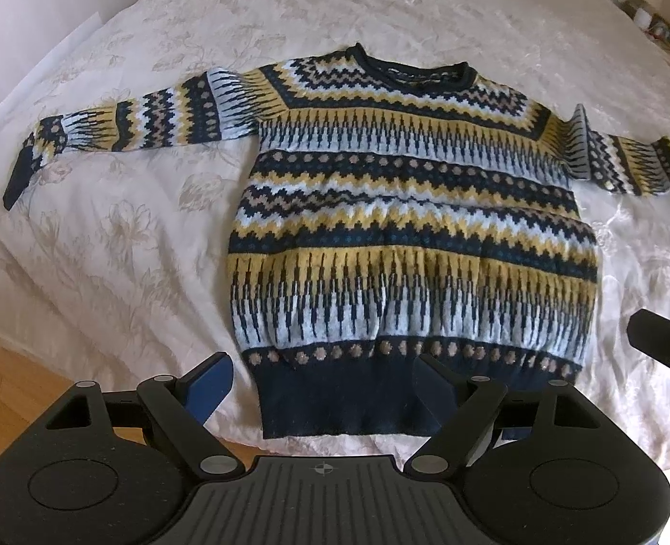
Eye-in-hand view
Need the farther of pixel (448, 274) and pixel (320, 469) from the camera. Pixel (448, 274).
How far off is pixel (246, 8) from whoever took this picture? 55.3 cm.
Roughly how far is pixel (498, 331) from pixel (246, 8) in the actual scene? 71.1 cm.
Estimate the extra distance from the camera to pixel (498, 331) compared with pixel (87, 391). 20.8 cm.
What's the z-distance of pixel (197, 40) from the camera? 49.1 cm.
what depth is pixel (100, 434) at 6.0 cm.
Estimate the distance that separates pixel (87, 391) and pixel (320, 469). 6.7 cm.
